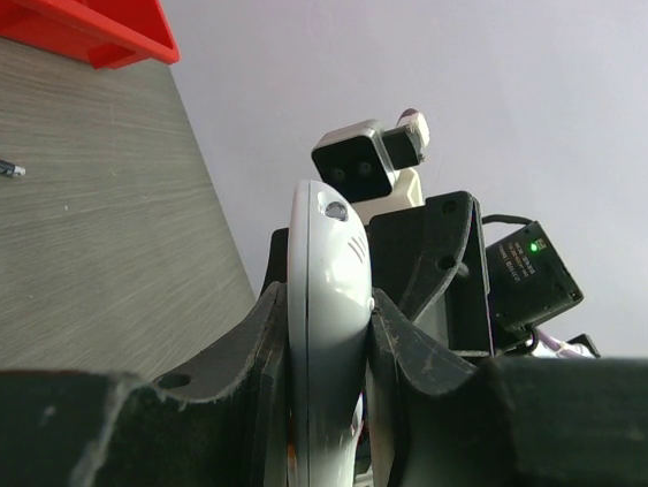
farther object (the spot at pixel (597, 227) | the spot at pixel (516, 278)):
The spot at pixel (597, 227)
direct distance the spot at pixel (641, 260)–the spot at pixel (516, 278):
625 millimetres
proximity winner the spot at pixel (103, 304) vs the spot at pixel (641, 260):
The spot at pixel (103, 304)
estimated 3D distance, the spot at pixel (1, 334) to the spot at pixel (103, 304):
101 millimetres
closer: the spot at pixel (177, 70) or the spot at pixel (1, 334):
The spot at pixel (1, 334)
